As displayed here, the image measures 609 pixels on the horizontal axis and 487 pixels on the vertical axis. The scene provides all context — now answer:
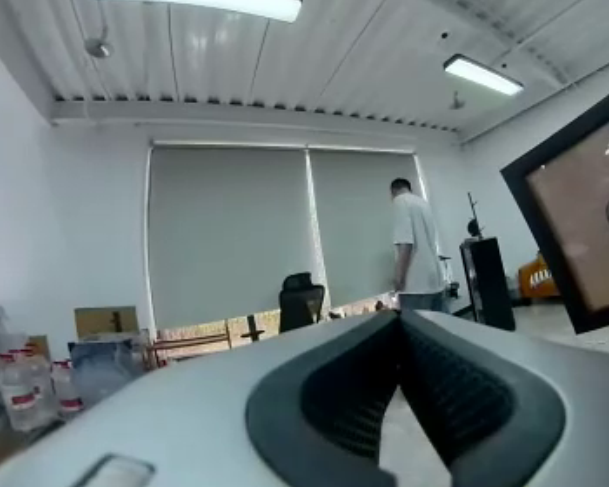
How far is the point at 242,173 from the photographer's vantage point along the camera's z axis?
9.466ft

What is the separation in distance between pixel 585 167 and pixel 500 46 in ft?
8.051

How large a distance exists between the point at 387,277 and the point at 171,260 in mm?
2359

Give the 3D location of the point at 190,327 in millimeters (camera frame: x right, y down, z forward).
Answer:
(-1098, 809, 2604)

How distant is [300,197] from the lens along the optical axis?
9.944 ft

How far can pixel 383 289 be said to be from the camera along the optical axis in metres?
3.154

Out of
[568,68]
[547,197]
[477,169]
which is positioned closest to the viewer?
[547,197]

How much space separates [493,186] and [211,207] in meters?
3.842

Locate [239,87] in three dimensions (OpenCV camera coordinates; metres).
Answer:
(-0.704, -1.434, 2.317)

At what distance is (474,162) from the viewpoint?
11.408 ft

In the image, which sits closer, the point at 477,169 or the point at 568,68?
the point at 568,68

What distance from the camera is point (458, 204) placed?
11.330 feet

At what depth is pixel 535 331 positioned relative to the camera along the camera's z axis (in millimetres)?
1903

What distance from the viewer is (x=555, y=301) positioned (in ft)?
7.338

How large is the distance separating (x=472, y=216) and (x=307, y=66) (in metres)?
3.218

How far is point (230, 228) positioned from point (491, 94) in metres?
3.530

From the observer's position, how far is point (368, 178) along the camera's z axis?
328.7 centimetres

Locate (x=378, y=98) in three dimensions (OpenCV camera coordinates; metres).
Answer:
(0.758, -1.627, 2.564)

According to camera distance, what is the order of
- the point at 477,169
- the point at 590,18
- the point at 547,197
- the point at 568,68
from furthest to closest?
the point at 477,169 → the point at 568,68 → the point at 590,18 → the point at 547,197

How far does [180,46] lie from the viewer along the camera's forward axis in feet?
5.654

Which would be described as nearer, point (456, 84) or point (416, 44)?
point (416, 44)

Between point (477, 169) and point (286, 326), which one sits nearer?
point (286, 326)

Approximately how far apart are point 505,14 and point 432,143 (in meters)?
2.361
